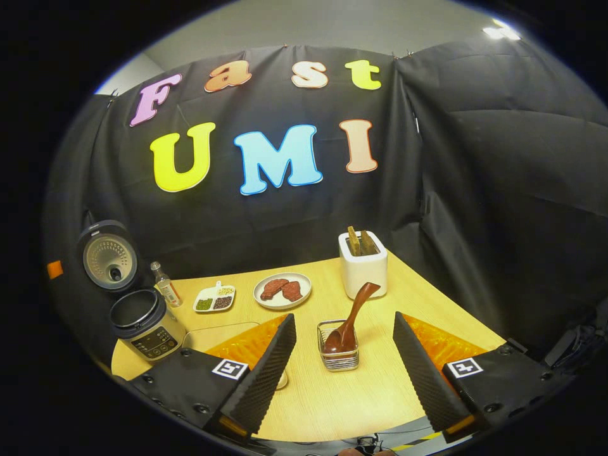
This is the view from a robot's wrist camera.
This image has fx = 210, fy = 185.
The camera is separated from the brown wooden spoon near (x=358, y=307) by 14 in.
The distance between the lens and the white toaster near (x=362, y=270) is 20 in.
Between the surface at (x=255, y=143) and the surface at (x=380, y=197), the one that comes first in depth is the surface at (x=255, y=143).
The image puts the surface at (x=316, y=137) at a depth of 34 in.
